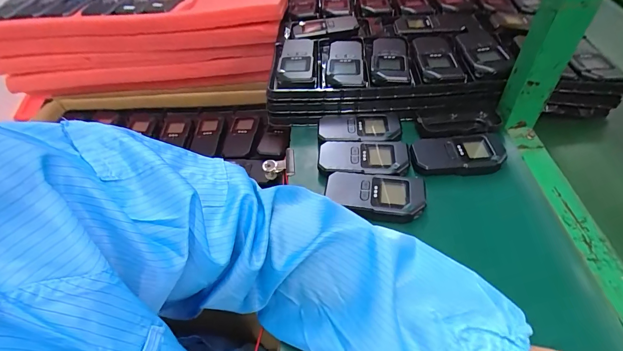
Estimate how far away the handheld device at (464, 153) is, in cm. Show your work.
Edge pixels: (411, 160), (506, 152)
Physical span ≈ 12.5 cm
Apparent span = √((506 − 411)² + (160 − 152)²) = 95 px
Focal length ≈ 340 px
Depth = focal length × physical span / apparent span = 340 × 12.5 / 95 = 44.7 cm
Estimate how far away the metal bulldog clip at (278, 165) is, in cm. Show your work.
Edge pixels: (261, 168), (294, 160)
Physical span ≈ 4.8 cm
Apparent span = √((294 − 261)² + (168 − 160)²) = 34 px
Depth = focal length × physical span / apparent span = 340 × 4.8 / 34 = 48.0 cm
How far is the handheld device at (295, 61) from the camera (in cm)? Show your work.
Edge pixels: (295, 39), (295, 83)
Physical span ≈ 7.1 cm
Apparent span = 83 − 39 = 44 px
Depth = focal length × physical span / apparent span = 340 × 7.1 / 44 = 54.9 cm
